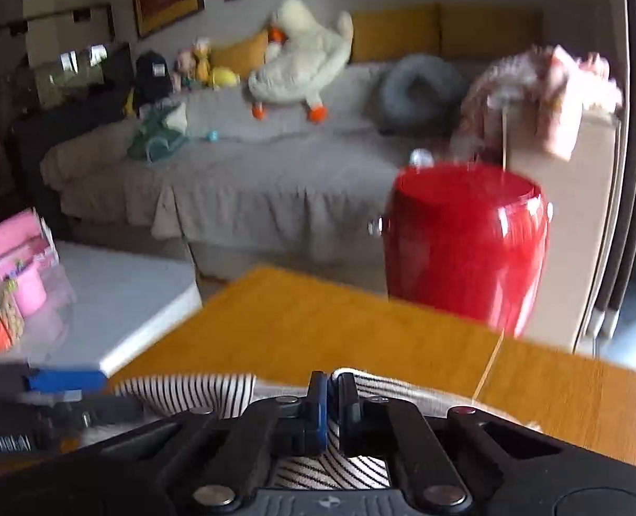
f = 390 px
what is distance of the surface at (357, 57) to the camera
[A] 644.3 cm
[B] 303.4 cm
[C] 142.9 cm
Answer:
C
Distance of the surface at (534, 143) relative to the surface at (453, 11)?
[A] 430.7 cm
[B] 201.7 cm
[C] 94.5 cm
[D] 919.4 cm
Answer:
C
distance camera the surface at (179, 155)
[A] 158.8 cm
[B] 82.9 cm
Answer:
A
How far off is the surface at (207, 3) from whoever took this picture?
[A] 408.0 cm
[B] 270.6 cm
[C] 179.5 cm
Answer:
C
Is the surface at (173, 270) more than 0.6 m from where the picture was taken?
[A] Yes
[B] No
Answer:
A
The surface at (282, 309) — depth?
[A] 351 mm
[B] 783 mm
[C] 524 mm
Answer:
A
